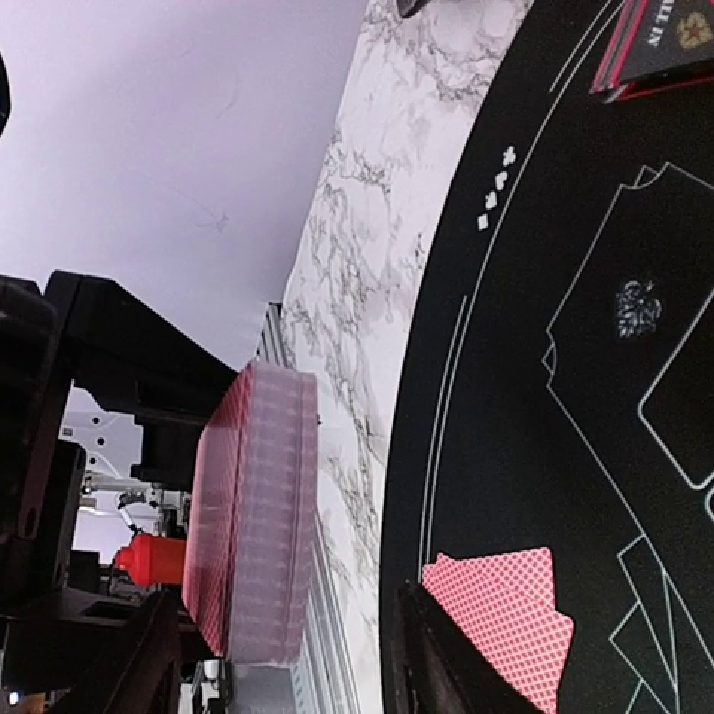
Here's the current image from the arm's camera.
how far is the black triangular marker located at (670, 43) away from the gripper tips Answer: 185 mm
